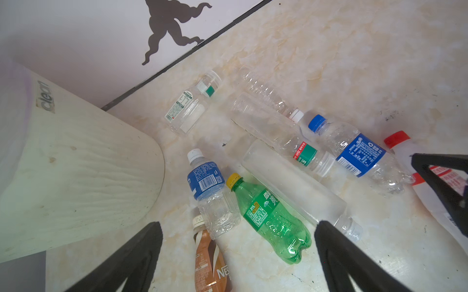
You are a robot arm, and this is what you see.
- the green bottle distance from viewpoint: 10 inches
- the green bottle width across: 2 inches
